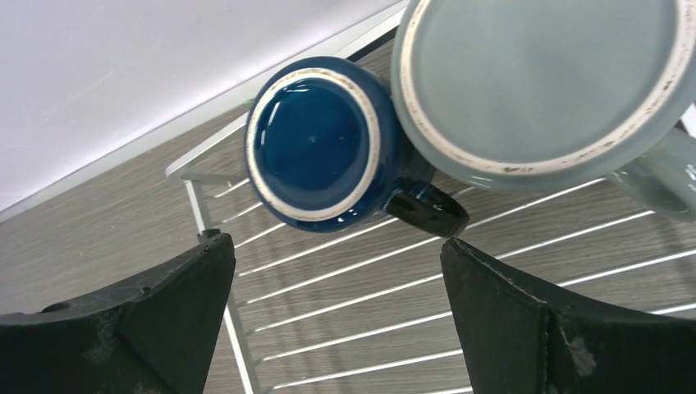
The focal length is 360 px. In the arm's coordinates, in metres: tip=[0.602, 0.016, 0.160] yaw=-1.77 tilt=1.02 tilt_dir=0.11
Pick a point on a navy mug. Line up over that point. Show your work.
Navy mug: at (339, 170)
Spot straight below the gripper: (419, 236)
Offset right in the image: about -0.002 m
Offset up in the image: about 0.033 m
Image right, in the arm's axes = (cos(yaw), sin(yaw)) = (cos(-1.77), sin(-1.77)) = (-0.198, -0.980)
Image up, in the arm's axes = (-sin(yaw), cos(yaw)) = (0.980, -0.198)
Move = offset right * image right + offset up * image up = -0.002 * (-0.198, -0.980) + 0.033 * (0.980, -0.198) = (0.033, -0.005) m
Target = tip + move = (0.602, 0.016) + (0.033, -0.005) = (0.635, 0.011) m
Distance to move = sqrt(0.033^2 + (-0.005)^2) = 0.033 m
Lined up before moving (within 0.02 m)? 0.033 >= 0.02, so no
